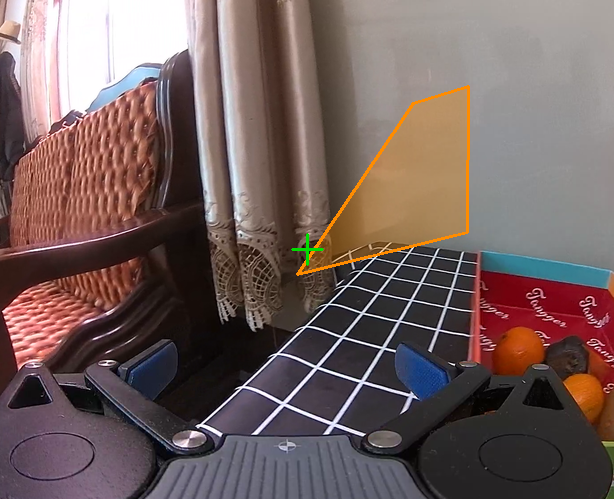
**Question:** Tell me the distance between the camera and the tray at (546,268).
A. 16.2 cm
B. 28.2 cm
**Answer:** B

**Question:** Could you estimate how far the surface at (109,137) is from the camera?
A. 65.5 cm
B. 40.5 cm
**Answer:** A

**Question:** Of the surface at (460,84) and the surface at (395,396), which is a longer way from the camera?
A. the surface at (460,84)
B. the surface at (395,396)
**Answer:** A

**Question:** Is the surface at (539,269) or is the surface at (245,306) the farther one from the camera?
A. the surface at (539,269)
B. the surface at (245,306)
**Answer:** B

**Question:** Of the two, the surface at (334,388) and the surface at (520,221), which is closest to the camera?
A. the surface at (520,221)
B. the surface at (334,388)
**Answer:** B

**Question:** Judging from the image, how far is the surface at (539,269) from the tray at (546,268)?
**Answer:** 0.9 cm

